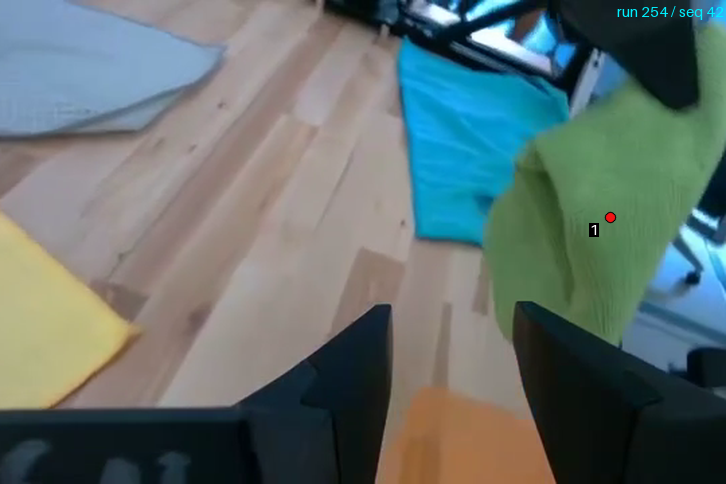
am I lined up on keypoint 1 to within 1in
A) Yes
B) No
B)

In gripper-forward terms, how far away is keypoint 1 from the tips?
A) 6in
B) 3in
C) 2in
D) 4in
B)

